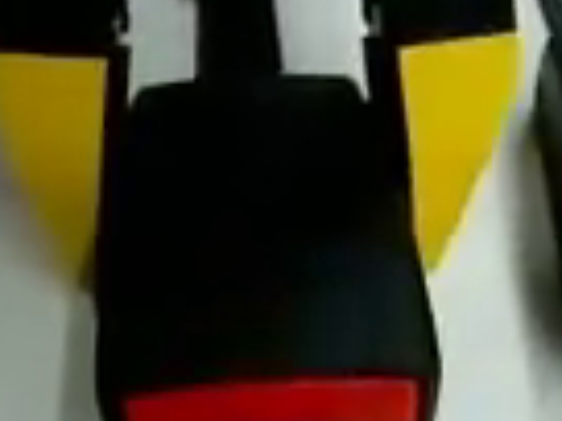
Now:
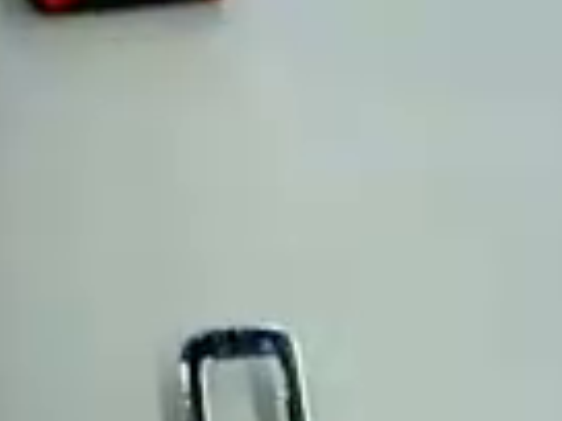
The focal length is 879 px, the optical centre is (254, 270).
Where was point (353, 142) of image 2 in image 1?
out of view
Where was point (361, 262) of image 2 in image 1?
out of view
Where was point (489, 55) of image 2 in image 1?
out of view
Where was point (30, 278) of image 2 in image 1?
out of view
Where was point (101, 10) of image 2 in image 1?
out of view
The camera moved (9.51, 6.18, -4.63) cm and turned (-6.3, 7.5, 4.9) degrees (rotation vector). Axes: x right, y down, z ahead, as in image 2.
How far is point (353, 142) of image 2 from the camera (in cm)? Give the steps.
Match in image 1: out of view, so can't triangulate
Depth ≈ 20.2 cm
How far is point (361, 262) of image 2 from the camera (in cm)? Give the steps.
Match in image 1: out of view, so can't triangulate
Depth ≈ 18.8 cm
